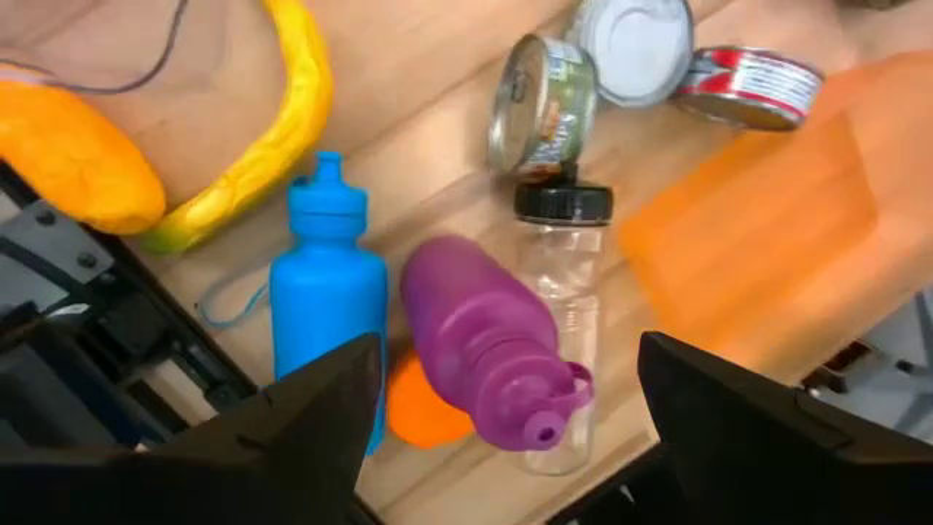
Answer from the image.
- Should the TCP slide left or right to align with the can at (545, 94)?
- Going by the photo, right.
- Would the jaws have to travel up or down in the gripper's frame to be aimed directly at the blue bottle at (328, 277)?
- Move the gripper down.
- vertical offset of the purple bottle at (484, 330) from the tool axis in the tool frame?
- It's 4.9 centimeters down.
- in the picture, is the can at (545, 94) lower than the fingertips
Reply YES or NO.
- NO.
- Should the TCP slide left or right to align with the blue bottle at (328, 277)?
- Going by the photo, left.
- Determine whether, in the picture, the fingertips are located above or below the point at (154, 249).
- The fingertips appear below the point at (154, 249) in the picture.
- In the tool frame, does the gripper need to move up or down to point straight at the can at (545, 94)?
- Move the gripper up.
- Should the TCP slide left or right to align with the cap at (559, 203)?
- Going by the photo, right.
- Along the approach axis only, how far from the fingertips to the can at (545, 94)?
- 17.9 centimeters forward.
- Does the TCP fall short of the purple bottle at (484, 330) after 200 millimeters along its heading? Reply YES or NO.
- NO
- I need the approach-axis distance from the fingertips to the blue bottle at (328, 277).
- Around 16.2 centimeters to go.
